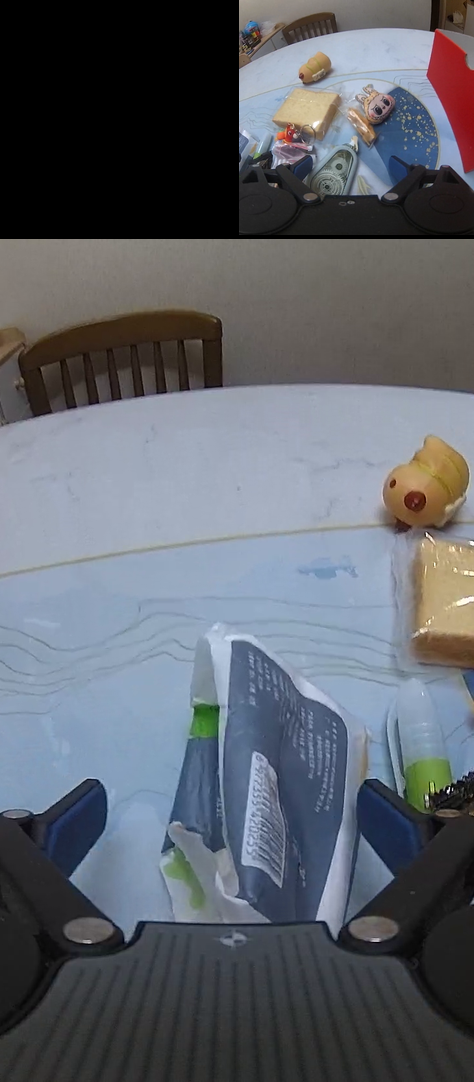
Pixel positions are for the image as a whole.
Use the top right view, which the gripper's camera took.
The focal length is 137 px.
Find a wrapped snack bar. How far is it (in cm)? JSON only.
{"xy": [361, 126], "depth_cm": 18.5}
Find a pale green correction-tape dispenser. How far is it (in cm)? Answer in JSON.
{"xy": [334, 172], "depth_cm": 15.4}
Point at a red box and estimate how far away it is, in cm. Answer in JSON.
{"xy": [464, 110], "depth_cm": 14.0}
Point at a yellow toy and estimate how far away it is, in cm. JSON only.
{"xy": [315, 69], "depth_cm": 26.0}
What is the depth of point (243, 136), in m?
0.201
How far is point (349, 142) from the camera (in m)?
0.197
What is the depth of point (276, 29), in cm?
81.6
